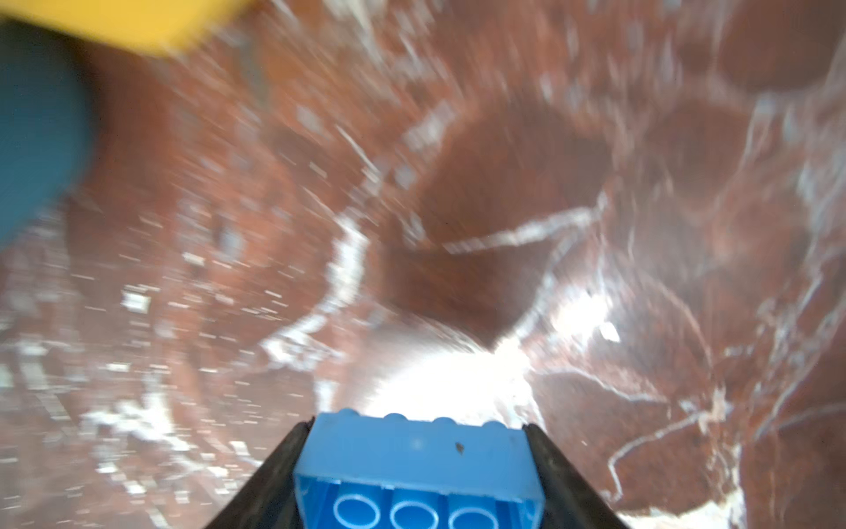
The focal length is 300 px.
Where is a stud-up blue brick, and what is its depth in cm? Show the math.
Pixel: (398, 472)
Opposite edges: (294, 469), (535, 469)
Span in pixels = 535 - 294 = 241 px
Real span ≈ 6.0 cm
Distance = focal length · real span / span in pixels = 300 · 6.0 / 241 = 7.5 cm
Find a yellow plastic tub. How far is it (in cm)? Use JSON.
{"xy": [145, 26], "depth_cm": 10.6}
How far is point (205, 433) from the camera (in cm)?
18.3
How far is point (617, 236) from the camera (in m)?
0.112
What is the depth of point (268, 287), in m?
0.149
